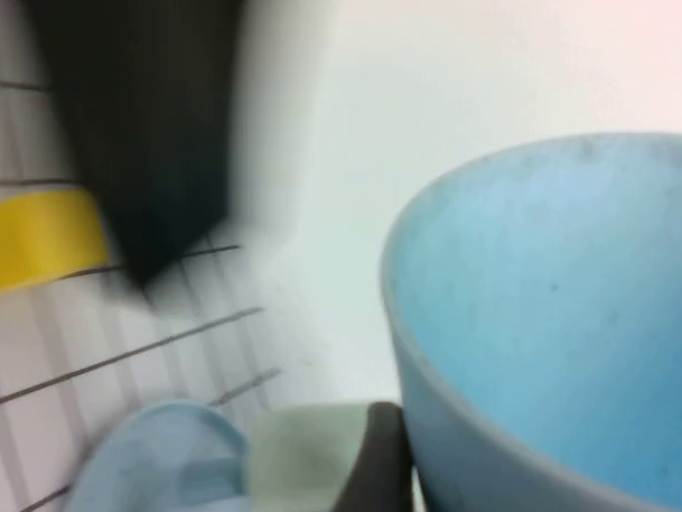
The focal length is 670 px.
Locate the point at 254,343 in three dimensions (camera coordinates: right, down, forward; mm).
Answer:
(-59, 60, 462)

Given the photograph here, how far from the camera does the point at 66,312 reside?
1.059 feet

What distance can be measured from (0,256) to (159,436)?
0.12 m

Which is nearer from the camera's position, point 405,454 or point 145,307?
point 405,454

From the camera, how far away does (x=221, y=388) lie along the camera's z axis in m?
0.41

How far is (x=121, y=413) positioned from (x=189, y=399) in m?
0.06

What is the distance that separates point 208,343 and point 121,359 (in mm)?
76

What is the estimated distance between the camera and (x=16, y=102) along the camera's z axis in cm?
33.0

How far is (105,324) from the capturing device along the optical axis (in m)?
0.34

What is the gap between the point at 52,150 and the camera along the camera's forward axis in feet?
1.13

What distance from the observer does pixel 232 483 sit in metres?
0.40

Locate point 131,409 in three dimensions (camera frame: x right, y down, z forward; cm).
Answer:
(-10.6, 7.8, 34.3)

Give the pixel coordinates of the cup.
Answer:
(563,328)

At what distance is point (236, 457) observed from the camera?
16.03 inches

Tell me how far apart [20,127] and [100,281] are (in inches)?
3.31

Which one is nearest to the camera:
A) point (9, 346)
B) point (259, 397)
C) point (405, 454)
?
point (405, 454)

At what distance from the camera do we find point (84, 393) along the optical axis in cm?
31.9

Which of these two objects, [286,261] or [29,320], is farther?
[286,261]
